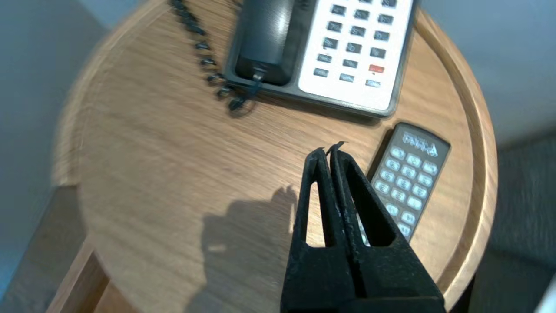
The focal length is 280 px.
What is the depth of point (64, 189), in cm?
25.4
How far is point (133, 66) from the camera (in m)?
0.279
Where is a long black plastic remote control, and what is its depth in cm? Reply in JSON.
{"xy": [415, 153], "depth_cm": 23.8}
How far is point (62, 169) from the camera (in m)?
0.255
